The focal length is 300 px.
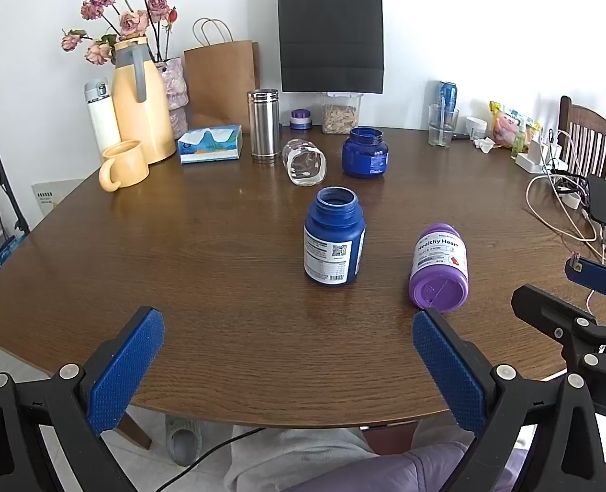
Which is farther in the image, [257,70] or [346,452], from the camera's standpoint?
[257,70]

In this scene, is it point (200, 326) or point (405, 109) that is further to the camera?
point (405, 109)

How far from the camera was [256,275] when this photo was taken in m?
0.336

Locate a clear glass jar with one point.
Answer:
(304,161)

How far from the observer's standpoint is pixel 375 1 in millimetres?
484

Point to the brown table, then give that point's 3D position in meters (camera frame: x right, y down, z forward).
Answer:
(193, 254), at (-0.142, 0.012, 0.364)

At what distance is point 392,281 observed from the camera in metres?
0.328

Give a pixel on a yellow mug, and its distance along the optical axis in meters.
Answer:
(124, 164), 0.492 meters

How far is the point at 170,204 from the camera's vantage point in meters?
0.460

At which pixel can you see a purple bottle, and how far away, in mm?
(438,267), 258 mm

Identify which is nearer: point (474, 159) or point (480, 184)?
point (480, 184)

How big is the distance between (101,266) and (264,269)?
9.10 inches

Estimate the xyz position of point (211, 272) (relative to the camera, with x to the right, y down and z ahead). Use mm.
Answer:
(-108, 32, 339)

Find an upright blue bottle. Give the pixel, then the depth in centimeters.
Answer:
[334,243], 28.0 centimeters

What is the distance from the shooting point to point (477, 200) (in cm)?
47.4

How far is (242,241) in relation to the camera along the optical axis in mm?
386

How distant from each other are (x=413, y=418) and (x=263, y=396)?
129mm

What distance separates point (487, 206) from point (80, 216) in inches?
29.64

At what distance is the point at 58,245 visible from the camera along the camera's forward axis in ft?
1.203

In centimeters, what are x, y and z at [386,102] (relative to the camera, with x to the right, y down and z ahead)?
(25.0, -41.5, 76.4)

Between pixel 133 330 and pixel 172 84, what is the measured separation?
0.777 m

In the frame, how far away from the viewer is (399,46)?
2.146ft
